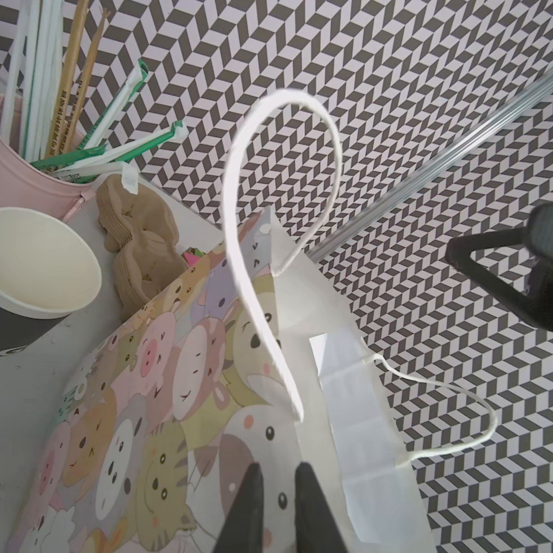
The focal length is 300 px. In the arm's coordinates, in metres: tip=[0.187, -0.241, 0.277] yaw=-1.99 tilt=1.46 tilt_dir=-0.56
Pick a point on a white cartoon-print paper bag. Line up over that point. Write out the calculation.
White cartoon-print paper bag: at (160, 384)
Spot straight below the gripper: (270, 481)
Error right in the image ~ -0.004 m
Error up in the image ~ 0.075 m
Image right, in the arm's axes = (cos(yaw), sin(yaw)) = (cos(-1.99), sin(-1.99)) = (-0.407, -0.913)
Image up, in the arm's axes = (-sin(yaw), cos(yaw)) = (0.913, -0.407)
Move = error right * image right + error up * image up = -0.004 * (-0.407, -0.913) + 0.075 * (0.913, -0.407) = (0.070, -0.027) m
New position = tip + move = (0.187, -0.241) + (0.070, -0.027) = (0.257, -0.268) m
Length of the move = sqrt(0.070**2 + (-0.027)**2) = 0.075 m
Lined up to begin with (within 0.02 m)? 0.075 >= 0.02, so no
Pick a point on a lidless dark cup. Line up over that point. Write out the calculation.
Lidless dark cup: at (32, 263)
Spot straight below the gripper: (270, 481)
Error right in the image ~ -0.102 m
Error up in the image ~ 0.193 m
Image right, in the arm's axes = (cos(yaw), sin(yaw)) = (cos(-1.99), sin(-1.99)) = (-0.407, -0.913)
Image up, in the arm's axes = (-sin(yaw), cos(yaw)) = (0.913, -0.407)
Move = error right * image right + error up * image up = -0.102 * (-0.407, -0.913) + 0.193 * (0.913, -0.407) = (0.218, 0.015) m
New position = tip + move = (0.187, -0.241) + (0.218, 0.015) = (0.405, -0.226) m
Length of the move = sqrt(0.218**2 + 0.015**2) = 0.219 m
Lined up to begin with (within 0.02 m)? 0.219 >= 0.02, so no
